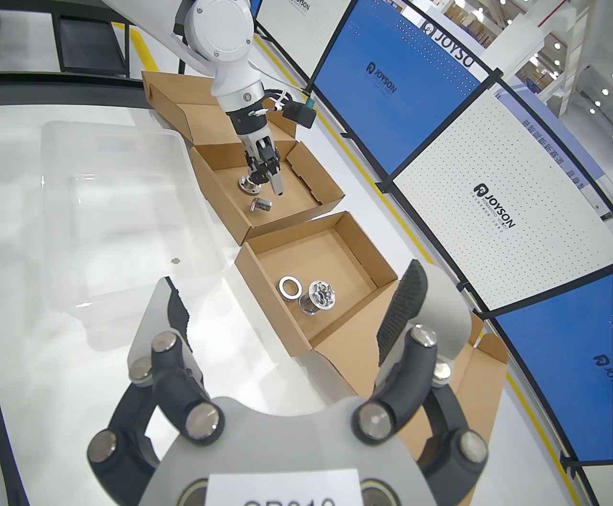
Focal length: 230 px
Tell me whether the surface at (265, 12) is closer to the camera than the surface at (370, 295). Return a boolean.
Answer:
False
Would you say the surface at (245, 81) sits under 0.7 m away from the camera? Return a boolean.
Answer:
True
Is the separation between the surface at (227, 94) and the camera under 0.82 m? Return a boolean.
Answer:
True
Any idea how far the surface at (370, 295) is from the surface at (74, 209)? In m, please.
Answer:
0.557 m
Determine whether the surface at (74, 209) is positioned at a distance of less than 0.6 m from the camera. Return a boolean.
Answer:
True
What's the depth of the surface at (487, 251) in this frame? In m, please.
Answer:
1.391 m
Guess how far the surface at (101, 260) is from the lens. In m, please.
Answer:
0.322 m
